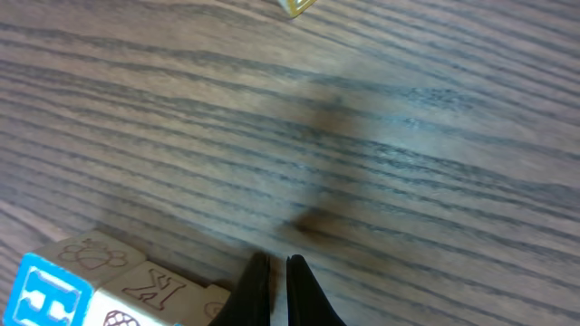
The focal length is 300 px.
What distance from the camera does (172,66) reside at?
4.94 inches

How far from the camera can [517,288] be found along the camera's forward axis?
4.22 inches

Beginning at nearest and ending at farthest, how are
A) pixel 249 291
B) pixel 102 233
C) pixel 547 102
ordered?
pixel 249 291
pixel 547 102
pixel 102 233

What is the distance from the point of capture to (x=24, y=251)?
5.52 inches

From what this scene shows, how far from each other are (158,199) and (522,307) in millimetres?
150

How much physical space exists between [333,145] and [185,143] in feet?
0.206

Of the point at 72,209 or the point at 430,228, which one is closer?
the point at 430,228

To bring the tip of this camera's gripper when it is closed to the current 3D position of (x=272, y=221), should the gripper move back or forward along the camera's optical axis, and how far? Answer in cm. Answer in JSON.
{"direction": "forward", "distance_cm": 2.6}

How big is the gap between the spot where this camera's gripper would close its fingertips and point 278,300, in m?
0.035

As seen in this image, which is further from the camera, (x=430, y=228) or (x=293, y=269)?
(x=430, y=228)

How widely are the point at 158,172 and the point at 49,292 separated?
5.6 cm

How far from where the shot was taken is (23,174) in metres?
0.139

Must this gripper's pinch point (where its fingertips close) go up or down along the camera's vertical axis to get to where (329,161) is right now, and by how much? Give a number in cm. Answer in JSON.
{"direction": "up", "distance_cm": 3.5}

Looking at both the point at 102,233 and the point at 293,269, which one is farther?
the point at 102,233

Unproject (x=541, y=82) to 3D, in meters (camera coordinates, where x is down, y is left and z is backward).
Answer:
(-0.028, -0.091, -0.104)

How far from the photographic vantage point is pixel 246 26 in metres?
0.120

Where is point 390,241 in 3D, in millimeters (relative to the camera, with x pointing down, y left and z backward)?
(31, -40, -114)

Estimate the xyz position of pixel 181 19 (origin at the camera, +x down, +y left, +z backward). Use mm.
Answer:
(-61, 45, -124)

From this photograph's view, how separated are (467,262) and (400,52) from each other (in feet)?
0.274

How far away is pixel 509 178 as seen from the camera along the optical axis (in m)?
0.107

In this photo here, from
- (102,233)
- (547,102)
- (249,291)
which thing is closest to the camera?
(249,291)

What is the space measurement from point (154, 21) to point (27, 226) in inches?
4.52

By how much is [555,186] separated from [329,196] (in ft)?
0.264

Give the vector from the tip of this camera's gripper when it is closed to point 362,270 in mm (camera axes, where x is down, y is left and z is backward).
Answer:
(8, -30, -21)

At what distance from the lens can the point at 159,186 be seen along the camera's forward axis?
0.421 ft

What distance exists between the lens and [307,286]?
0.070 m

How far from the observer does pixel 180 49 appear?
4.91 inches
